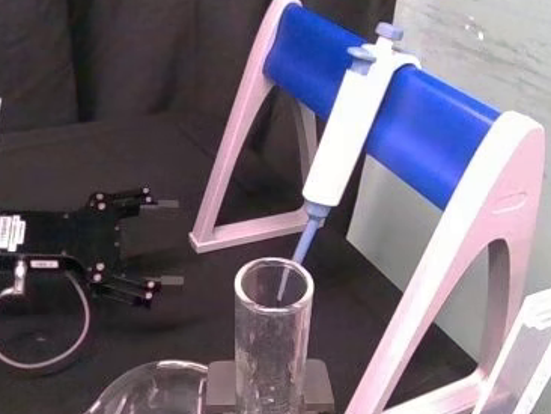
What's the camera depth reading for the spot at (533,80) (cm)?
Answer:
roughly 77.5 cm
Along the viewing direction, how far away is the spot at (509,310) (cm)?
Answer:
roughly 44.8 cm
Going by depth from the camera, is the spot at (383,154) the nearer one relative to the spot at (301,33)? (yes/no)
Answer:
yes
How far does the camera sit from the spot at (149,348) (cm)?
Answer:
roughly 52.8 cm
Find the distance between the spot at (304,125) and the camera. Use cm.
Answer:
roughly 63.2 cm
